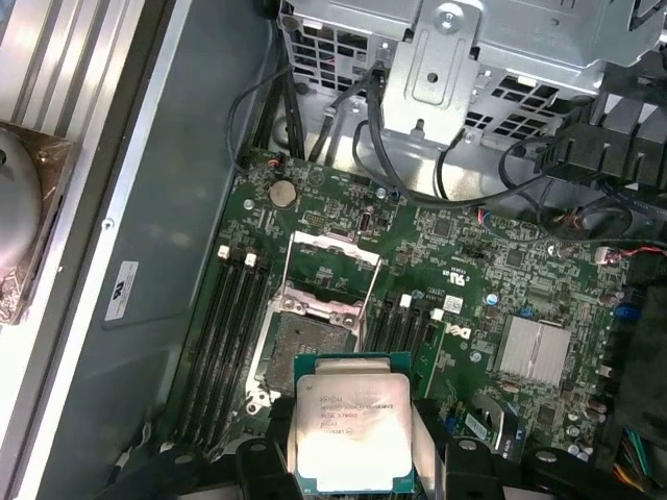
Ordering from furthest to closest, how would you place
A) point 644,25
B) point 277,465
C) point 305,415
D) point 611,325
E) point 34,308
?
1. point 34,308
2. point 611,325
3. point 644,25
4. point 305,415
5. point 277,465

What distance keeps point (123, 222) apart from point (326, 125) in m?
0.204

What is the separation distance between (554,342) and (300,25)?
0.903 ft

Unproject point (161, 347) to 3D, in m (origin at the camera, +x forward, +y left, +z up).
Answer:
(0.275, 0.113, -0.062)

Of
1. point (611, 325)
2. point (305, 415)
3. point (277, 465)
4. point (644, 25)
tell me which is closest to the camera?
point (277, 465)

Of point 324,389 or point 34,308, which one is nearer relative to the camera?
point 324,389

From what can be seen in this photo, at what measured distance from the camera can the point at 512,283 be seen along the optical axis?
308 mm

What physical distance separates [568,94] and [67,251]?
27.6 centimetres

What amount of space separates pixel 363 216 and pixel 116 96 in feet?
0.580

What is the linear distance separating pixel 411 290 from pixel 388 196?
2.86 inches

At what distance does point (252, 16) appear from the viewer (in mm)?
265

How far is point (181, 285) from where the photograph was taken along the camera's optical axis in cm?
27.9

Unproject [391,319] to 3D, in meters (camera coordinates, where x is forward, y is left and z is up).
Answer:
(0.305, -0.044, -0.048)

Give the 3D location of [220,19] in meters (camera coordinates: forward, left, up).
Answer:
(0.214, 0.058, 0.123)

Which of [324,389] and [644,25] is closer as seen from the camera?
[324,389]

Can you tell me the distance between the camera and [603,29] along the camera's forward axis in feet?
0.743

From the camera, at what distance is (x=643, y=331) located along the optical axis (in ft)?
0.906

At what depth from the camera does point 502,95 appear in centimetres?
26.6

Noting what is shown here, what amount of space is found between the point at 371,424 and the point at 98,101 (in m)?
0.347

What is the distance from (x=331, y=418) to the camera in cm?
15.3

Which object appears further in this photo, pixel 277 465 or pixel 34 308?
pixel 34 308

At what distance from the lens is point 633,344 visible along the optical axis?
0.923ft

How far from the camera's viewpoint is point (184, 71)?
0.188 m
